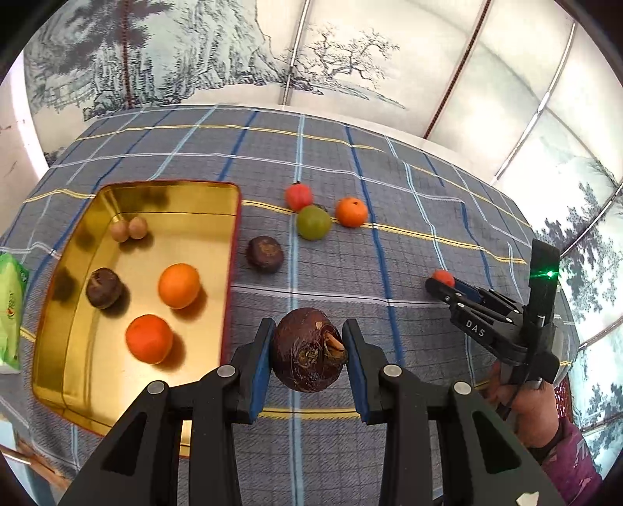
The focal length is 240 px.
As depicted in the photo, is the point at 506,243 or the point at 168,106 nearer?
the point at 506,243

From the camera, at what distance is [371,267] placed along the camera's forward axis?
0.858ft

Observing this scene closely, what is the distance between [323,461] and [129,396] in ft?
0.549

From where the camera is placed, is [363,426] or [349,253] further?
[349,253]

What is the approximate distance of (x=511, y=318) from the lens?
176mm

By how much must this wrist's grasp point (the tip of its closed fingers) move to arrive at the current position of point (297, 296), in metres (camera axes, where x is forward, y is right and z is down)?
(0.093, -0.012, -0.005)

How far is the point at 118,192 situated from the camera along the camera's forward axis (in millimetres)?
197

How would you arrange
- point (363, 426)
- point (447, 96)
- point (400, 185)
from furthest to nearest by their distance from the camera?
point (447, 96)
point (400, 185)
point (363, 426)

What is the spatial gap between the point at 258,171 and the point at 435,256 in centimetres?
27.5

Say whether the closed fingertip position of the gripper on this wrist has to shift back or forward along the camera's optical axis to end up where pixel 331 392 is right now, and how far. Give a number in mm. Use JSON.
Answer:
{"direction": "forward", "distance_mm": 48}

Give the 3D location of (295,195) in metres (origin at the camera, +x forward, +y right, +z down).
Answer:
(0.268, -0.017, -0.080)

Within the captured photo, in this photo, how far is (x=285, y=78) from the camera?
53.1 cm

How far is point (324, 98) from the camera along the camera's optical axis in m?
0.592

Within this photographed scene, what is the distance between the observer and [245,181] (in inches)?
11.79

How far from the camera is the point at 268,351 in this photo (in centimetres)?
9.8

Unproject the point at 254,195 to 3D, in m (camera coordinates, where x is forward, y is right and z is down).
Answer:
(0.286, -0.070, -0.086)

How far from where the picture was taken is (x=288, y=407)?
0.165 m

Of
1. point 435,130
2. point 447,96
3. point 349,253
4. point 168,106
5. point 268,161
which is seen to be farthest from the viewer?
point 435,130

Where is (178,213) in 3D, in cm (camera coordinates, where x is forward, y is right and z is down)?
(24.4, -15.3, -5.9)

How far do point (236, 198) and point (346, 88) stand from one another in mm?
596

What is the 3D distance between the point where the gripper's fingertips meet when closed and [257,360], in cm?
5.2

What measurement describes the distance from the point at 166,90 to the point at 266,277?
2.235 feet

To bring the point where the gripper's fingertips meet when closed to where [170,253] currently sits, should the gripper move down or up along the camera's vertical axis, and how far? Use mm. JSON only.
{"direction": "up", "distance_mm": 46}

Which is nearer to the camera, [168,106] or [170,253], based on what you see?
[170,253]

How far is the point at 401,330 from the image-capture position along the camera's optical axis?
8.83 inches

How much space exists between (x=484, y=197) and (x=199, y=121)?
690 mm
